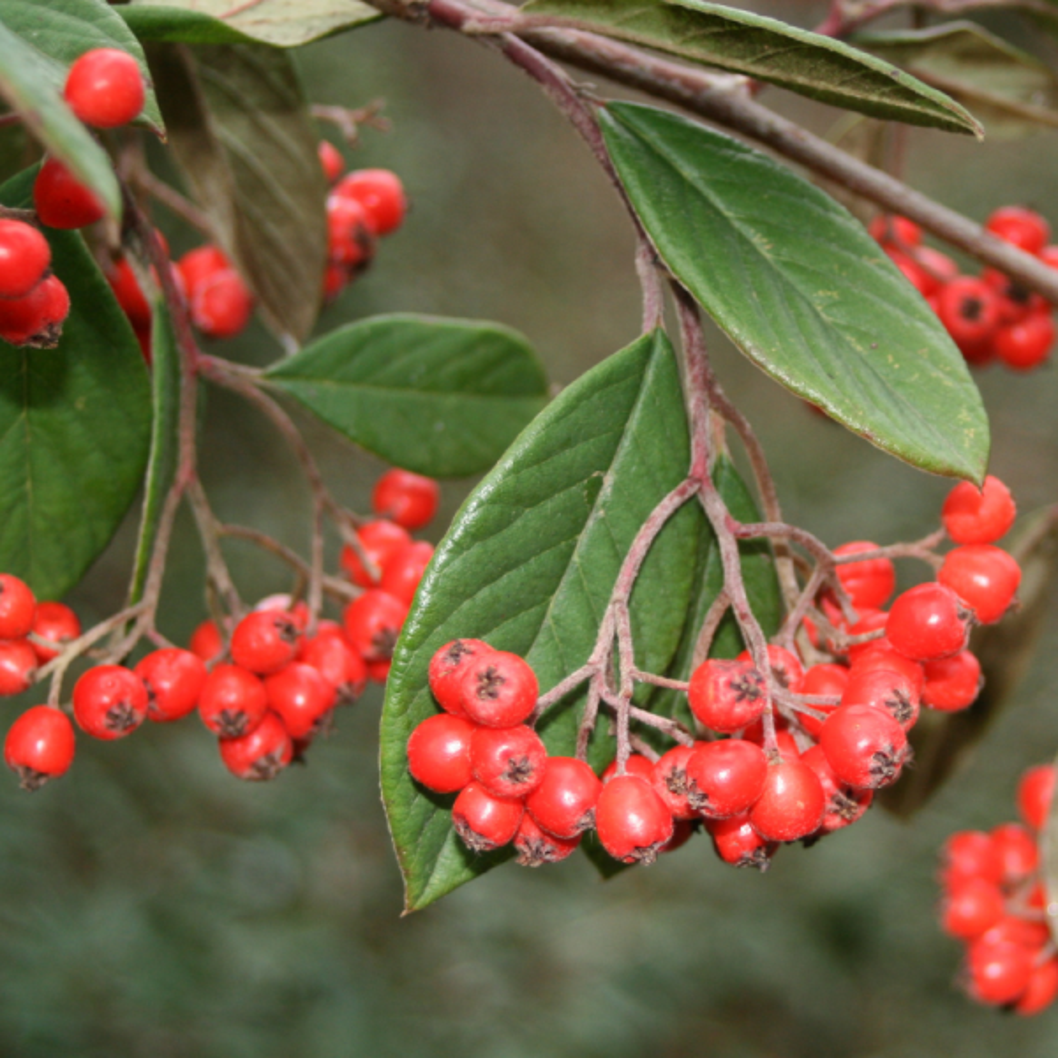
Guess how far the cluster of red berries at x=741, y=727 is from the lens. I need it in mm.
139 millimeters

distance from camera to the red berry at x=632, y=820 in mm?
136 millimeters

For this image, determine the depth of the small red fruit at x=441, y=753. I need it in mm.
139 millimeters

